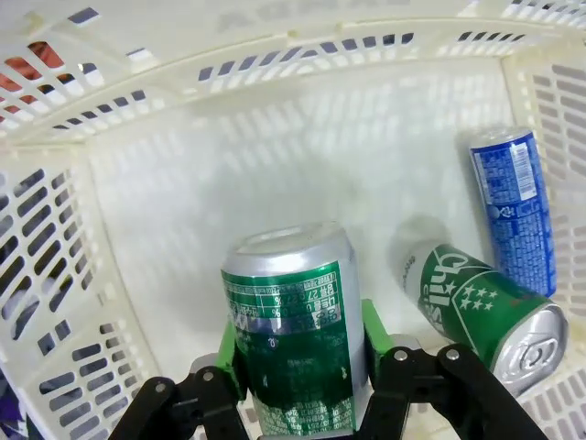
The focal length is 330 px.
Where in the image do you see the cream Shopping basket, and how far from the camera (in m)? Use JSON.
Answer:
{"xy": [230, 183], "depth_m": 0.224}

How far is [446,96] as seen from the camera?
217 mm

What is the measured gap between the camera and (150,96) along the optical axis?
168 mm

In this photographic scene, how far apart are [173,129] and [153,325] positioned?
0.15m

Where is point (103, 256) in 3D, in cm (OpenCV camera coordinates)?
(-13.1, 2.0, 21.0)

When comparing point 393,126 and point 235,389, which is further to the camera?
point 393,126

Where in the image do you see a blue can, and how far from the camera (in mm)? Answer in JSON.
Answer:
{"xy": [515, 206], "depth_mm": 190}

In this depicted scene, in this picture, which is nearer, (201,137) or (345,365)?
(345,365)

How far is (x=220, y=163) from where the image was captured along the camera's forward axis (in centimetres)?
22.1

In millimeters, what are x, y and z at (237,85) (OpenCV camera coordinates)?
(-32, -91, 199)

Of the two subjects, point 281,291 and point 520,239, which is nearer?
point 281,291

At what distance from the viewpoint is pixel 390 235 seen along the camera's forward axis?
0.777ft

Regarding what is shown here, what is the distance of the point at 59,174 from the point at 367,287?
231 millimetres

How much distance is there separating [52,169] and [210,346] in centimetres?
17.1

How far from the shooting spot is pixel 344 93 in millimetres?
216

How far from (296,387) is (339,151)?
0.16 meters

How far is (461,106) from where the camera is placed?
0.22 m

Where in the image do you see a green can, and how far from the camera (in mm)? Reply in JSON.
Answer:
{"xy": [293, 331], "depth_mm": 106}

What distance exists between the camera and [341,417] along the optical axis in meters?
0.11

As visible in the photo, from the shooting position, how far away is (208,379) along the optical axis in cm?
10.4
